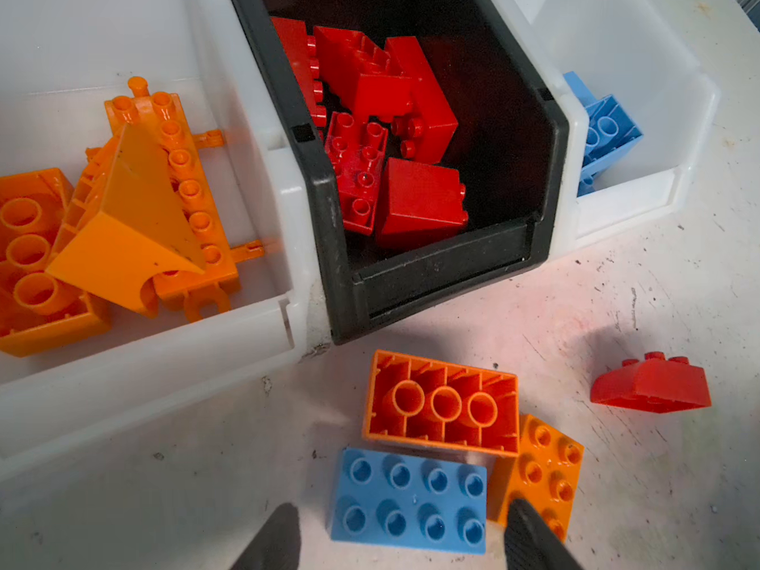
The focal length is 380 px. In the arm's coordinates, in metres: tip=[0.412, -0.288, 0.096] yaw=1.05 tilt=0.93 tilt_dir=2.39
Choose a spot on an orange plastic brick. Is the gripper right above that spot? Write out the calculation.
Orange plastic brick: pixel (439, 404)
Where the gripper would land: (357, 495)
Error right in the image ~ 0.031 m
Error up in the image ~ 0.032 m
Image right, in the arm's axes = (cos(yaw), sin(yaw)) = (cos(1.05), sin(1.05)) = (0.498, 0.867)
Image up, in the arm's axes = (-sin(yaw), cos(yaw)) = (-0.867, 0.498)
Move = error right * image right + error up * image up = 0.031 * (0.498, 0.867) + 0.032 * (-0.867, 0.498) = (-0.012, 0.043) m
New position = tip + move = (0.412, -0.288) + (-0.012, 0.043) = (0.400, -0.245) m
Length of the move = sqrt((-0.012)**2 + 0.043**2) = 0.045 m
Lined up (within 0.02 m)? 0.045 >= 0.02, so no
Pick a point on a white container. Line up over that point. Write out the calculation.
White container: pixel (19, 19)
Where the gripper would land: (357, 495)
Error right in the image ~ -0.155 m
Error up in the image ~ 0.173 m
Image right, in the arm's axes = (cos(yaw), sin(yaw)) = (cos(1.05), sin(1.05)) = (0.498, 0.867)
Image up, in the arm's axes = (-sin(yaw), cos(yaw)) = (-0.867, 0.498)
Move = error right * image right + error up * image up = -0.155 * (0.498, 0.867) + 0.173 * (-0.867, 0.498) = (-0.227, -0.048) m
New position = tip + move = (0.412, -0.288) + (-0.227, -0.048) = (0.185, -0.336) m
Length of the move = sqrt((-0.227)**2 + (-0.048)**2) = 0.232 m
Lined up before moving (within 0.02 m)? 0.232 >= 0.02, so no
